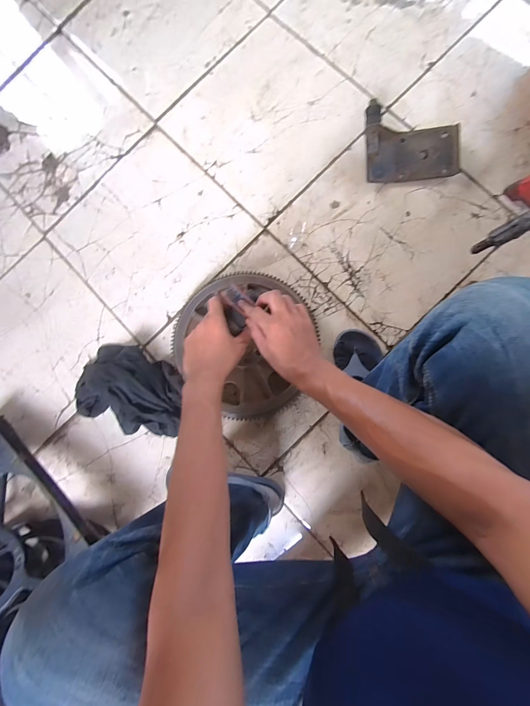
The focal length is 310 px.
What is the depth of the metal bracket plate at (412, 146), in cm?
68.6
